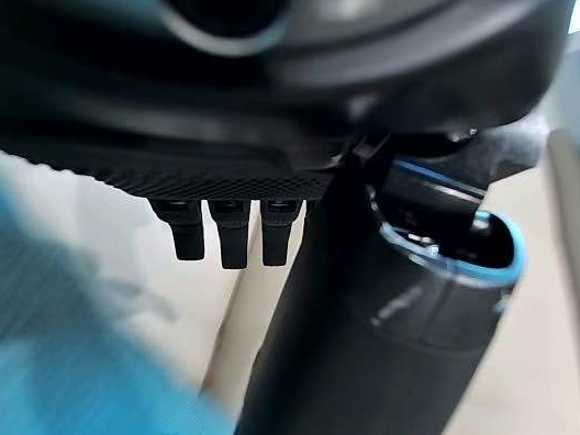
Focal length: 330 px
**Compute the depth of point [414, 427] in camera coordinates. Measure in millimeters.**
about 59 mm

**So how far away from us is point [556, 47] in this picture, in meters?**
about 0.046 m

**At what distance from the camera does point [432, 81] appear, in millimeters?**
about 49 mm

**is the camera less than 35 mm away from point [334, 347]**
no

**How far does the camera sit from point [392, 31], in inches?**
about 1.8 in

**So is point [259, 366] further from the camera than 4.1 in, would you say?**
no

